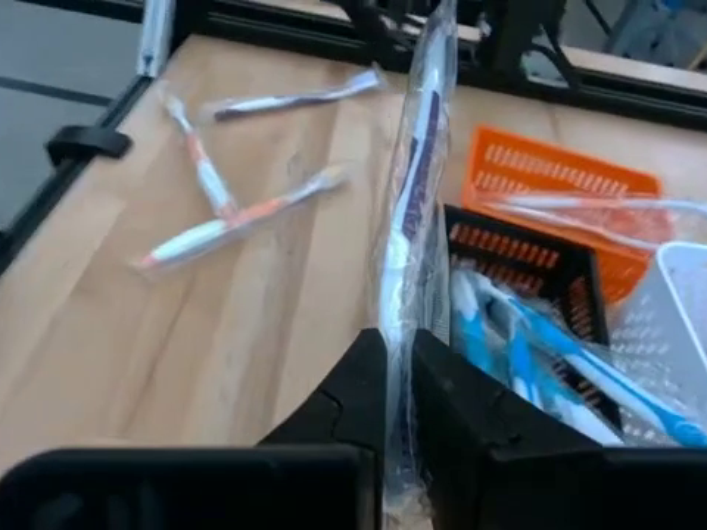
the gripper-held wrapped toothbrush at <413, 177>-the spot at pixel <326, 190> closer to camera = the gripper-held wrapped toothbrush at <413, 177>
range to the spot at pixel <168, 392> = 10 inches
Euclidean distance the spot at pixel <67, 56> to the gripper-held wrapped toothbrush at <413, 177> = 94 inches
the spot at pixel <67, 56> z-depth = 78 inches
distant one of the spot at pixel <34, 147>, the spot at pixel <665, 423> = the spot at pixel <34, 147>
range the spot at pixel <167, 443> to the spot at pixel <92, 387> = 2 inches
the spot at pixel <167, 443> distance from viewpoint = 9 inches
